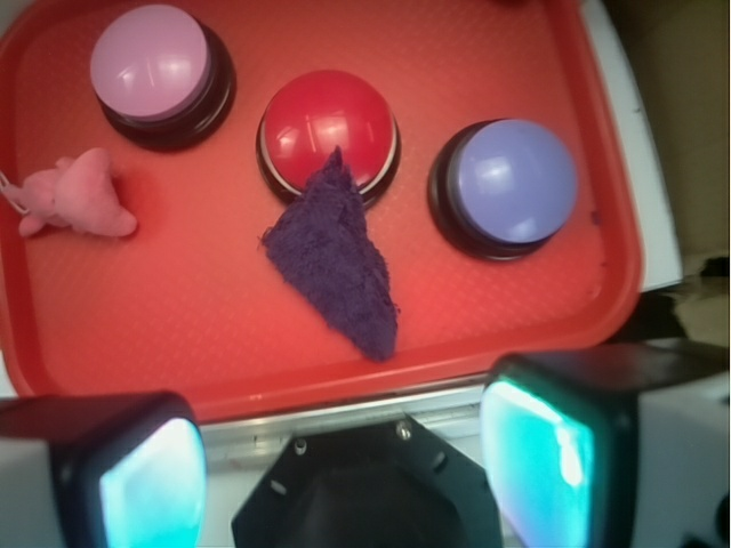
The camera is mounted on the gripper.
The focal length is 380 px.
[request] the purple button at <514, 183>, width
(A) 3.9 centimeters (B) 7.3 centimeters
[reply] (B) 7.3 centimeters
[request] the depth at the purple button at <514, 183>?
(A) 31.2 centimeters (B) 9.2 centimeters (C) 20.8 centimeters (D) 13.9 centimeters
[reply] (C) 20.8 centimeters
